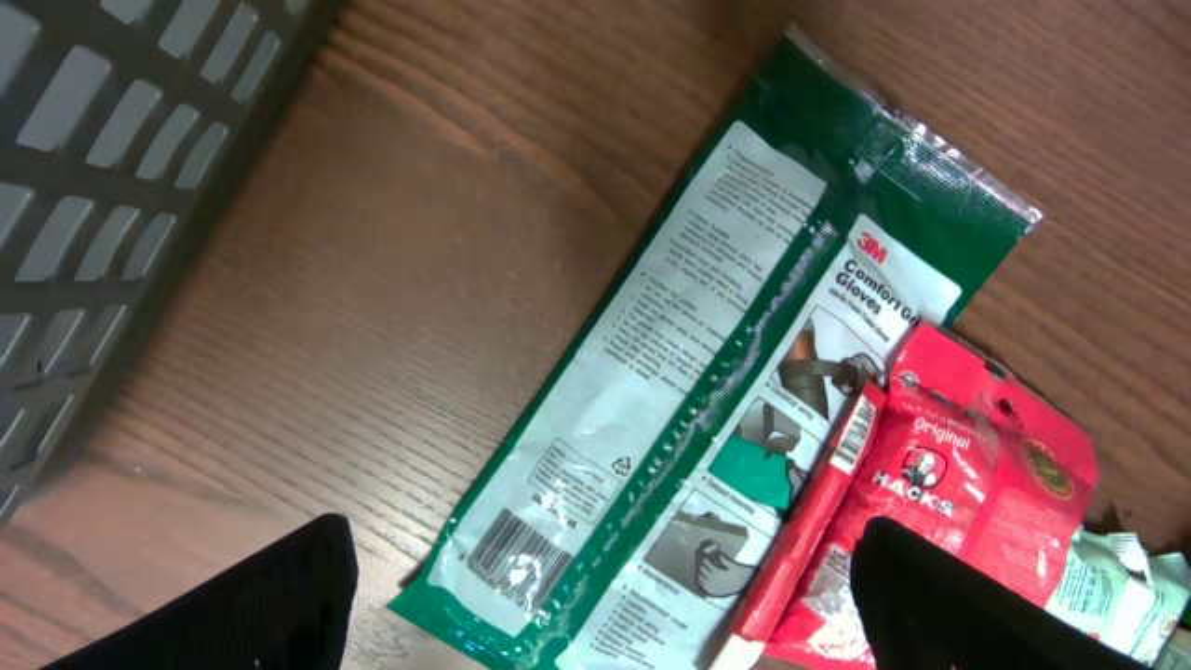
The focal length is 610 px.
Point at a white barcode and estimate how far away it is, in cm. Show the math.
Position in the image: (518, 561)
Opposite edges: (482, 536), (552, 586)
Size in the image = √((552 - 482)² + (586 - 536)²) = 86 px
Real size ≈ 3.7 cm
Depth = focal length · real size / size in the image = 610 · 3.7 / 86 = 26.2 cm
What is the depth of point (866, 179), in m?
0.264
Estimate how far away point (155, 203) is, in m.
0.196
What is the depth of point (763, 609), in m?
0.256
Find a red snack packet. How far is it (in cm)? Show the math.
Position in the image: (977, 466)
Opposite edges: (849, 490), (1055, 584)
Size in the image = √((1055 - 849)² + (584 - 490)²) = 226 px
Real size ≈ 9.4 cm
Depth = focal length · real size / size in the image = 610 · 9.4 / 226 = 25.4 cm
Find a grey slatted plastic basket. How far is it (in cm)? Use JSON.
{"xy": [146, 82], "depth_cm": 16.0}
